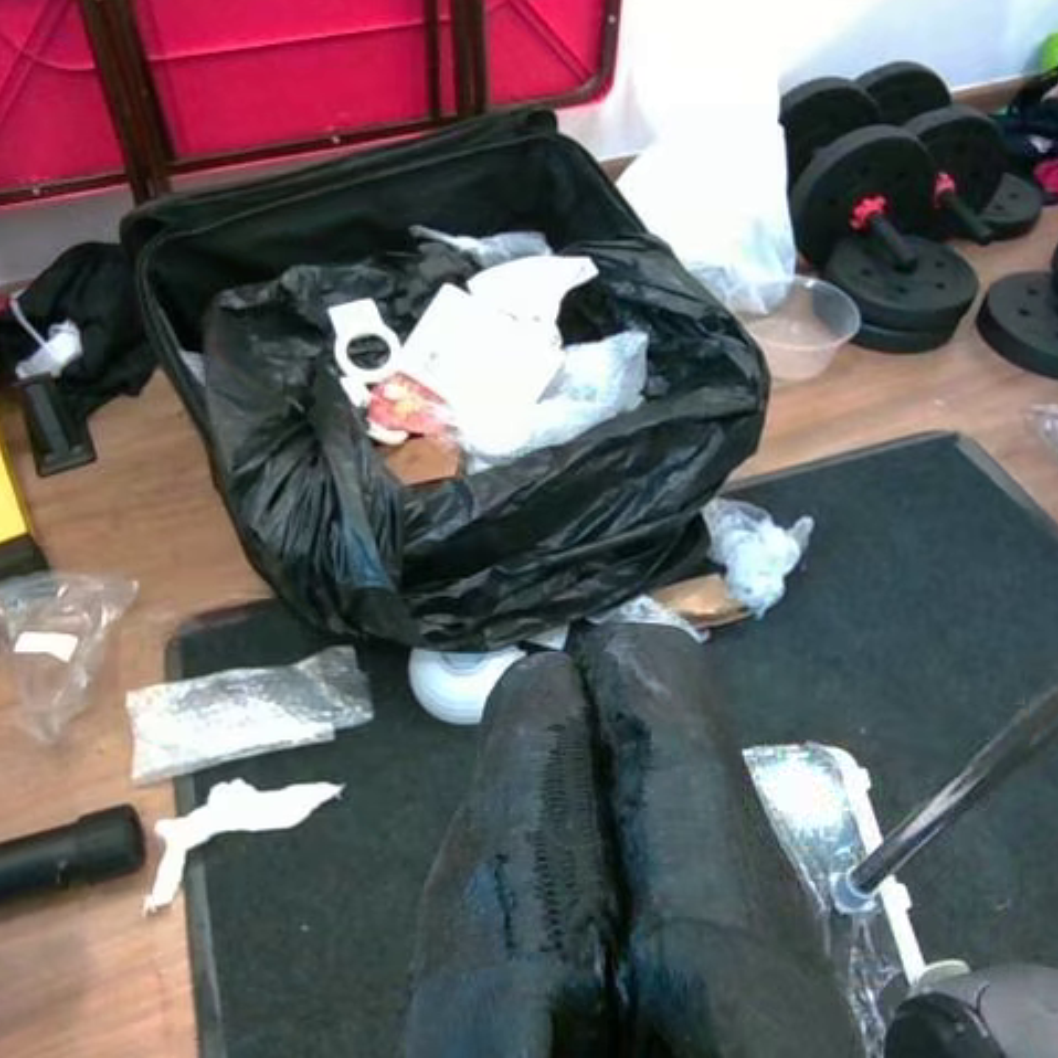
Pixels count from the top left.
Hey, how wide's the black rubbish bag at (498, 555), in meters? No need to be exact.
It's about 0.50 meters across.
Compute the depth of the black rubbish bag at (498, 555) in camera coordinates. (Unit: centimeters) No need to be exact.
77 centimeters or so.
